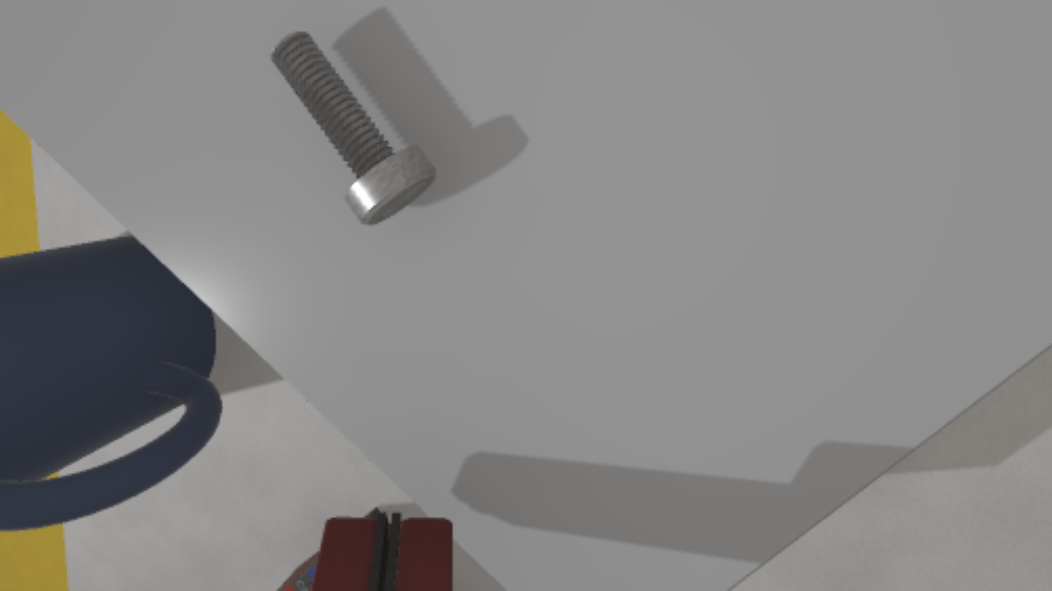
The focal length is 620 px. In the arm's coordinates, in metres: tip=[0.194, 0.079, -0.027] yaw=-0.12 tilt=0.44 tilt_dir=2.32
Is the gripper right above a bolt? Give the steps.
Bolt: at (353, 133)
Going straight down, the gripper lands at: (416, 496)
Error right in the picture ≈ -0.006 m
Error up in the picture ≈ 0.070 m
Picture right, in the arm's axes = (cos(yaw), sin(yaw)) = (cos(-0.12), sin(-0.12)) = (0.993, -0.120)
Picture up, in the arm's axes = (-sin(yaw), cos(yaw)) = (0.120, 0.993)
Move = error right × picture right + error up × picture up = -0.006 × (0.993, -0.120) + 0.070 × (0.120, 0.993) = (0.002, 0.070) m
New position = tip + move = (0.194, 0.079) + (0.002, 0.070) = (0.196, 0.149) m
Length of the move = √(0.002² + 0.070²) = 0.070 m
Lined up (within 0.02 m)? 0.070 ≥ 0.02, so no
